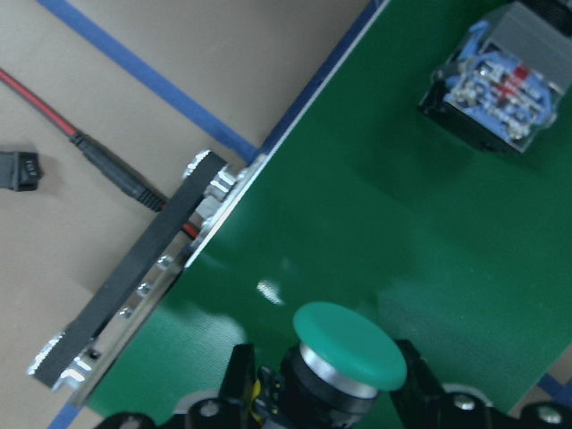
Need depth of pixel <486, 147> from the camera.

Roughly 0.154m.

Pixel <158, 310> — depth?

Roughly 0.171m.

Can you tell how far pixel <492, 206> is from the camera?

Roughly 0.164m.

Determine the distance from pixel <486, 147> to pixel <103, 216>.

Roughly 0.199m.

